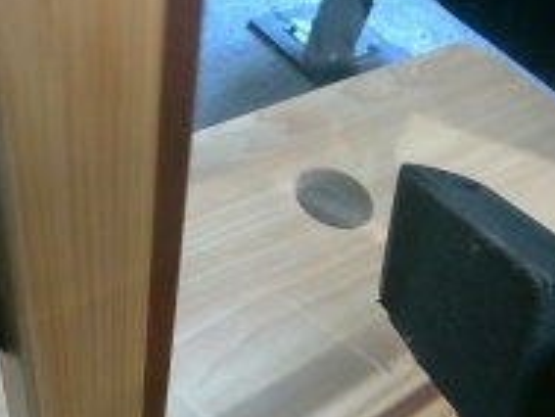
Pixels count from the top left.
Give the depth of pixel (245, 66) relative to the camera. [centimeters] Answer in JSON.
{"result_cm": 150.0}
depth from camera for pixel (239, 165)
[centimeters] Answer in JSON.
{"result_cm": 40.9}
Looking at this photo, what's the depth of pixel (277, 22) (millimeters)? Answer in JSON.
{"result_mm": 1640}
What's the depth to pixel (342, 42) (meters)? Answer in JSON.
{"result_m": 1.536}
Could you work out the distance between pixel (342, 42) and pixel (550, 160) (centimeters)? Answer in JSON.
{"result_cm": 109.4}
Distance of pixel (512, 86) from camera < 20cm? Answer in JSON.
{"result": false}
